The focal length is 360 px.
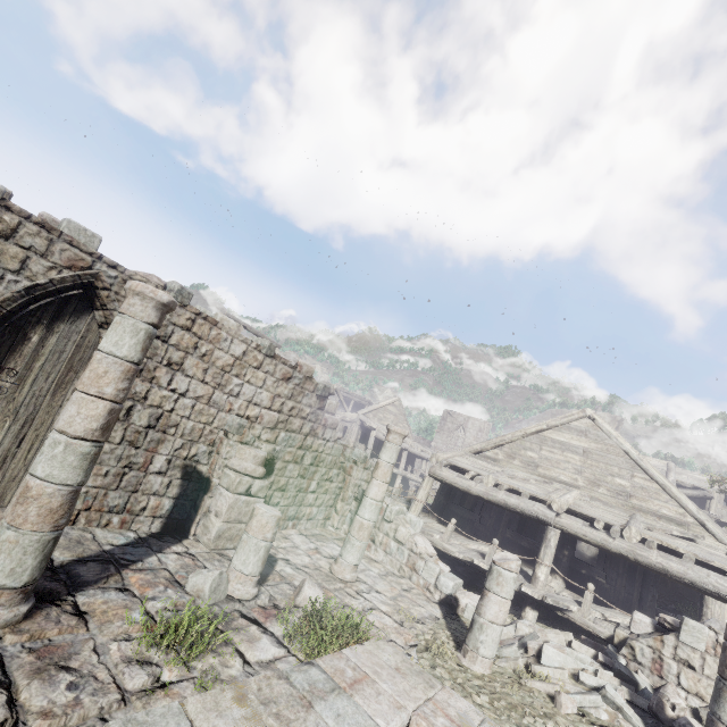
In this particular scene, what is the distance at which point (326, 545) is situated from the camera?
35.5ft

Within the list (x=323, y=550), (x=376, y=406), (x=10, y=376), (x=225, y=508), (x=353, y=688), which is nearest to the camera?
(x=353, y=688)

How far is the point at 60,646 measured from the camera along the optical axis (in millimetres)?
3842

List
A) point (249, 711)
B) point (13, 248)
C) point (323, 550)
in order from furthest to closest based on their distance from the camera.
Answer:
point (323, 550), point (13, 248), point (249, 711)

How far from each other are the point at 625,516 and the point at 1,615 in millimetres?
14376

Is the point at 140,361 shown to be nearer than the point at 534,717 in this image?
Yes

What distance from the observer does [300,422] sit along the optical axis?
10.4 meters

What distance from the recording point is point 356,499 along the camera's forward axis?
12.6 meters

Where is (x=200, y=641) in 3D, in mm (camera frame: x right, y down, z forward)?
(-2060, 3510, 4594)

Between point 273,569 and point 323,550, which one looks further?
point 323,550

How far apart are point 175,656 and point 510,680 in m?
6.07

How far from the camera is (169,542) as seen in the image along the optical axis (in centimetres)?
741

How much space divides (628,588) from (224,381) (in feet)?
44.6

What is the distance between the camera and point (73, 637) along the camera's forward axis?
402 centimetres

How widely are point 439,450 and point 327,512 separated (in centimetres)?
3657

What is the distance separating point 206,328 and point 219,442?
2.69 m

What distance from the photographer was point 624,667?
24.2 feet

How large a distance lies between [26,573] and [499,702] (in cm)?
707

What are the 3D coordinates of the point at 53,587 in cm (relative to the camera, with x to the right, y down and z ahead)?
(-400, 290, 470)

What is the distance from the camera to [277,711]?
374 centimetres

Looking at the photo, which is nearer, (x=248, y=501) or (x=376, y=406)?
(x=248, y=501)

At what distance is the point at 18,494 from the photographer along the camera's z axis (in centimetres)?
399

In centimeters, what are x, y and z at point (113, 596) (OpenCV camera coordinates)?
(-345, 321, 500)
